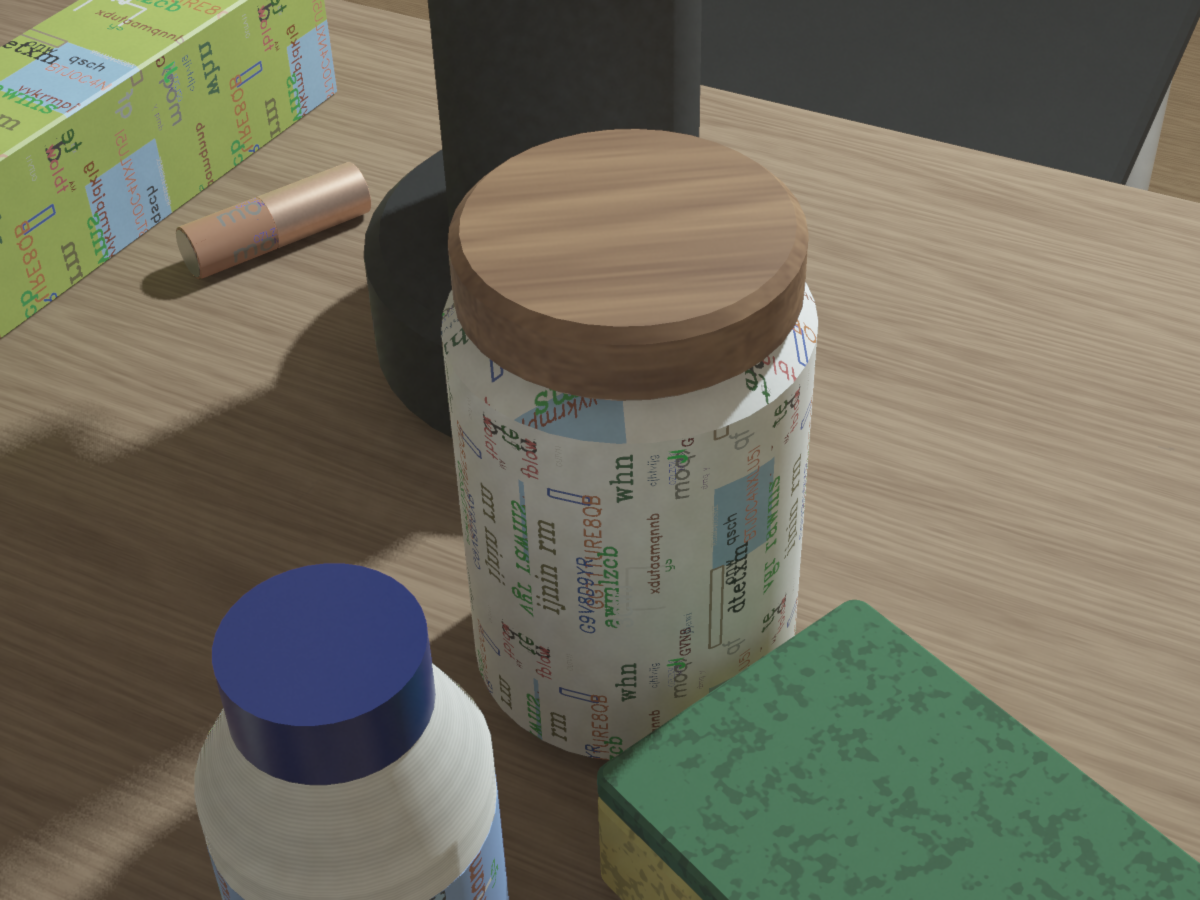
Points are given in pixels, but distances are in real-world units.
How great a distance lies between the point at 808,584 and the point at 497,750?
77 millimetres

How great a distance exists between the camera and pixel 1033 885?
0.287 metres

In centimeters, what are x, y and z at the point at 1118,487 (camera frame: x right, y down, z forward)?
(11.5, 0.8, 39.8)

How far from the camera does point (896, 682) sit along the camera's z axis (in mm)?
318

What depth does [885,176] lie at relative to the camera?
1.607 ft

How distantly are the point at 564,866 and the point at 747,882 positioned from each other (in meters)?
0.051

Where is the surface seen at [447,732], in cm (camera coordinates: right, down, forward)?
(-2.2, 4.1, 26.0)

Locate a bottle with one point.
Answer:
(344,751)

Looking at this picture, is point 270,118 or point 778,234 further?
point 270,118

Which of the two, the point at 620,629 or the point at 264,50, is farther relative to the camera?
the point at 264,50

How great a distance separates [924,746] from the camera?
1.010ft

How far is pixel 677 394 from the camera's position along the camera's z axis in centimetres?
28.1

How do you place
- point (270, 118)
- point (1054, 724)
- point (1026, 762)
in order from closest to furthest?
point (1026, 762) < point (1054, 724) < point (270, 118)

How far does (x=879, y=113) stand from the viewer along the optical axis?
1.264m

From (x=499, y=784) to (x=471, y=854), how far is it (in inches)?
3.04

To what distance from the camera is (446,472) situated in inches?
16.03

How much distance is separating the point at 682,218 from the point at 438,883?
0.112 metres

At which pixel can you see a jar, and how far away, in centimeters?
(628, 426), 28.4 centimeters

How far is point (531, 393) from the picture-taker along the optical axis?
0.288 m
